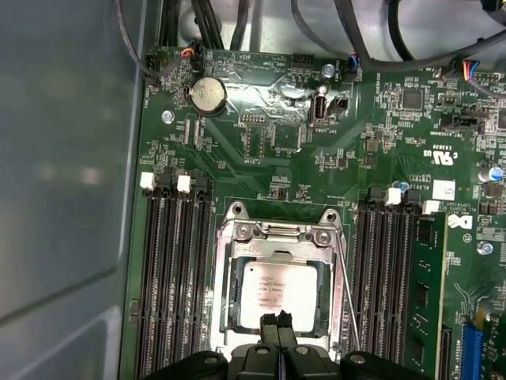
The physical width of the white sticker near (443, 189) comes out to 1.3 cm.
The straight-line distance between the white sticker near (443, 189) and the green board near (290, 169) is 9.3 cm.
